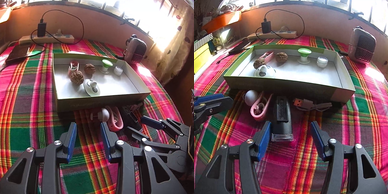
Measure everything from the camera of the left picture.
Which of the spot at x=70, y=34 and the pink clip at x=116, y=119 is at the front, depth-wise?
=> The pink clip at x=116, y=119.
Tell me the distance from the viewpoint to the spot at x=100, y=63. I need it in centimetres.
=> 27.7 centimetres.
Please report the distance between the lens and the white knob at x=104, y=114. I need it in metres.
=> 0.146 metres.
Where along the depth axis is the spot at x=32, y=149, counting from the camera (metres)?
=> 0.057 metres.
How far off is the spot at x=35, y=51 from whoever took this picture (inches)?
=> 9.5 inches.
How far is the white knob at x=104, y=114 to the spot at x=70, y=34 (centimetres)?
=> 50.1 centimetres.
